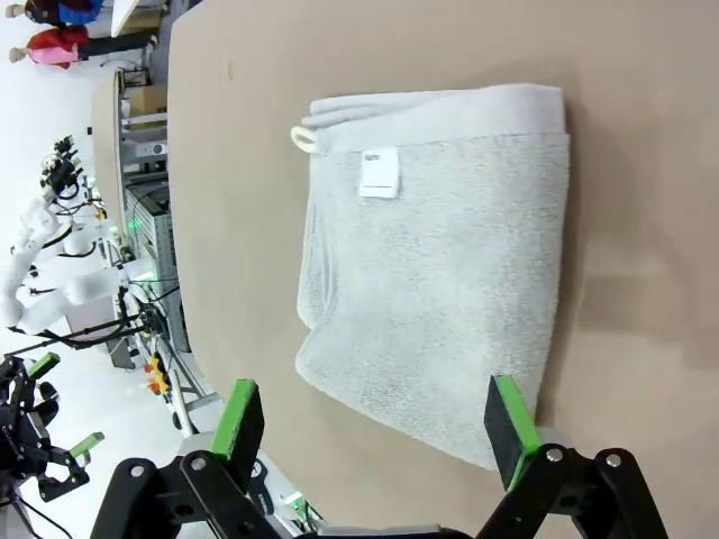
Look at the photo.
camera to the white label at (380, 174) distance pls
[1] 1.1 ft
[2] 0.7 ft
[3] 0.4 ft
2

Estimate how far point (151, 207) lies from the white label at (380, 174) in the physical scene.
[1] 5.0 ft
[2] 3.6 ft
1

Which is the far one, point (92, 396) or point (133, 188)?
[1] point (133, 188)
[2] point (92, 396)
2

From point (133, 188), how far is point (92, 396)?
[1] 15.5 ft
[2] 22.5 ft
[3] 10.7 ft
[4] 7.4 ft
4

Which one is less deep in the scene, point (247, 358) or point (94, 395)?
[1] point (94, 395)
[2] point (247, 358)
2

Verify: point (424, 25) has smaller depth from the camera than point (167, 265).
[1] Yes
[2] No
1

